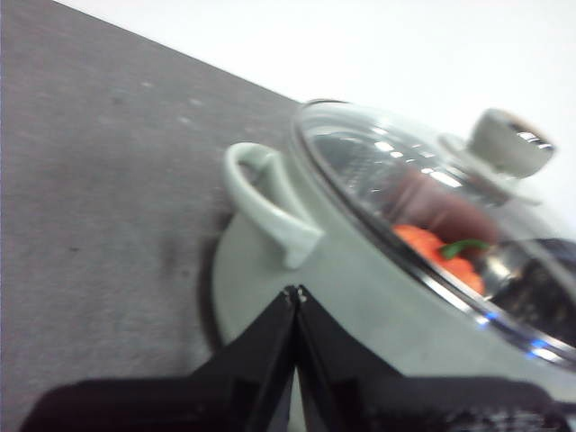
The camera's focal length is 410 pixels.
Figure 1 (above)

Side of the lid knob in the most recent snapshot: right.
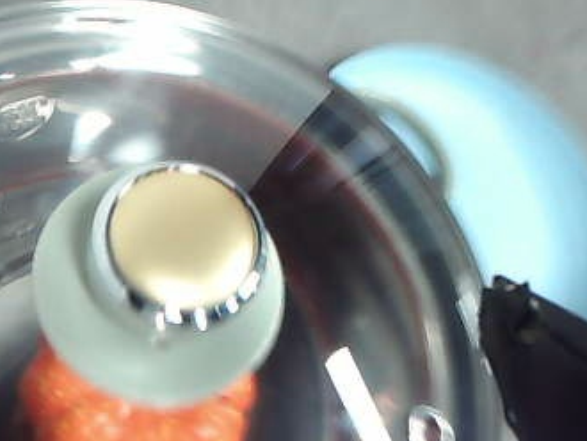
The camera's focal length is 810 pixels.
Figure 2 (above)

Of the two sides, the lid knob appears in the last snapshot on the left.
